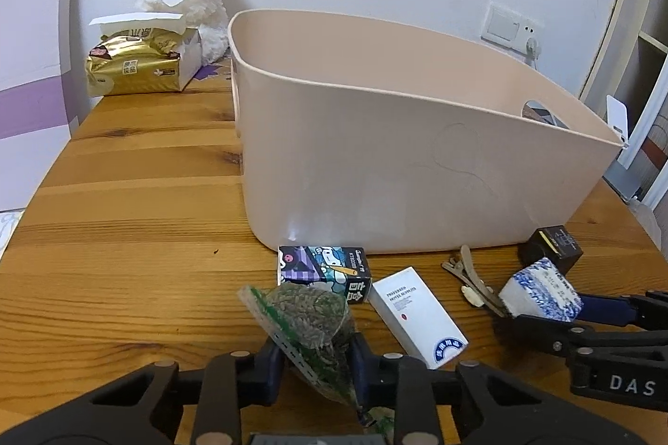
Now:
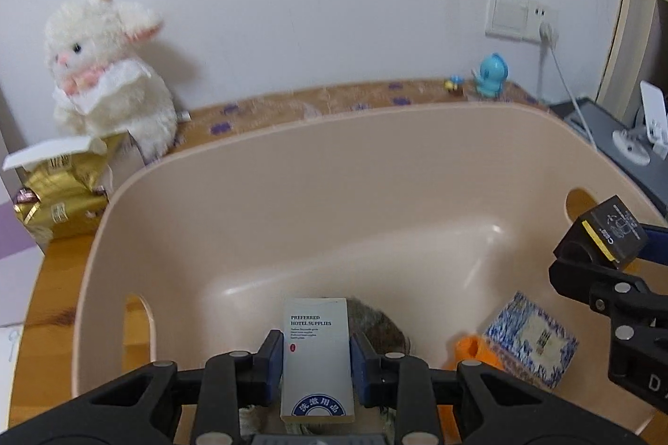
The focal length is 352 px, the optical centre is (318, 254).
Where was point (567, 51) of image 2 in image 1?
[549, 66]
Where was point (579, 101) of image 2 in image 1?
hidden
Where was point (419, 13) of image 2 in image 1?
[430, 9]
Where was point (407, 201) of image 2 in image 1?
[411, 92]
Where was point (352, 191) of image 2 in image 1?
[378, 71]
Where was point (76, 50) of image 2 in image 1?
out of view
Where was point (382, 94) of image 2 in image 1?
hidden
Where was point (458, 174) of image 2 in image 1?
[447, 84]
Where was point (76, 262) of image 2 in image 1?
[133, 106]
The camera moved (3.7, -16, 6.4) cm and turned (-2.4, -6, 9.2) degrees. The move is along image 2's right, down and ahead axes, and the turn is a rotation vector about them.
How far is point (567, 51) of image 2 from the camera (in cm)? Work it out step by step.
Match in image 1: (549, 66)
Lens distortion: too large to triangulate
Estimated depth ≈ 48.5 cm
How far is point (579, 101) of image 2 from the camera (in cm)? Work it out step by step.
Match in image 1: hidden, so can't triangulate
Estimated depth ≈ 54.6 cm
